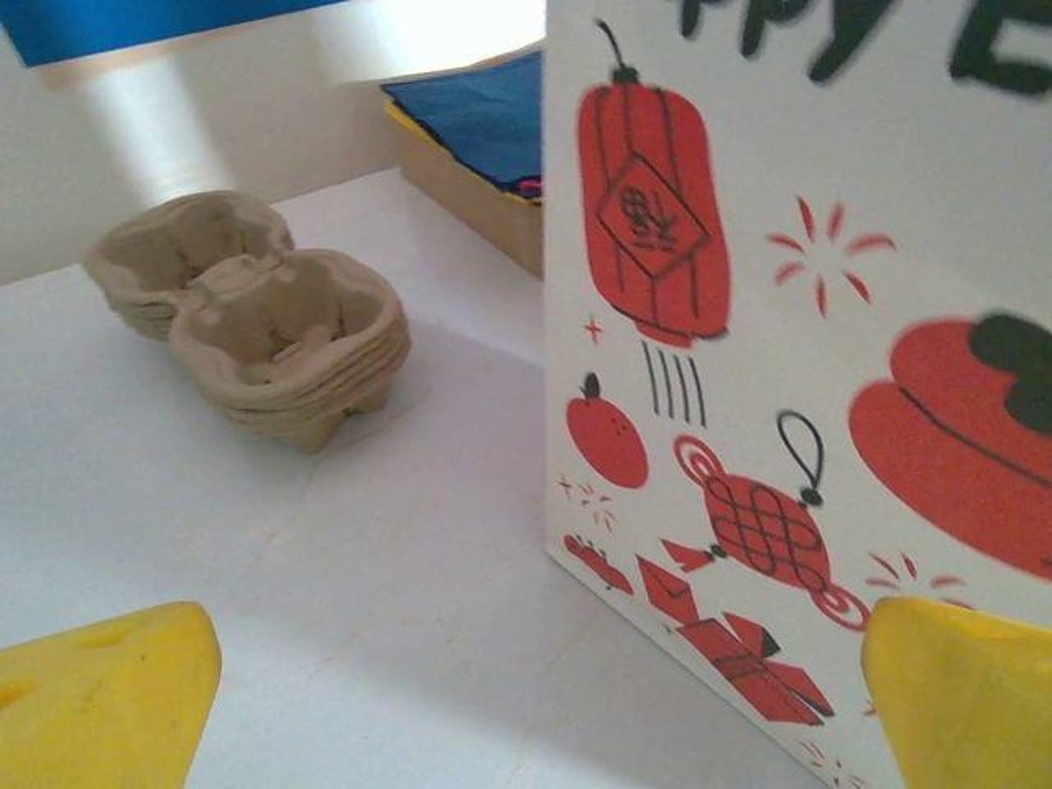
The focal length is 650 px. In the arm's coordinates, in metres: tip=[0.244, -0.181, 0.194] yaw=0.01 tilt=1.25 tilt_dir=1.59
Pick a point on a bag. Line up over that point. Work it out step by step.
Bag: at (789, 329)
Going straight down, the gripper lands: below the picture
Gap right in the picture ≈ 0.051 m
Gap up in the picture ≈ 0.059 m
Picture right, in the arm's axes = (cos(yaw), sin(yaw)) = (cos(0.01), sin(0.01)) = (1.000, 0.010)
Picture up, in the arm's axes = (-sin(yaw), cos(yaw)) = (-0.010, 1.000)
Move = gap right × picture right + gap up × picture up = 0.051 × (1.000, 0.010) + 0.059 × (-0.010, 1.000) = (0.050, 0.060) m
New position = tip + move = (0.244, -0.181) + (0.050, 0.060) = (0.294, -0.121) m
Distance to move = √(0.050² + 0.060²) = 0.078 m
Already lined up (within 0.02 m)? 0.078 ≥ 0.02, so no
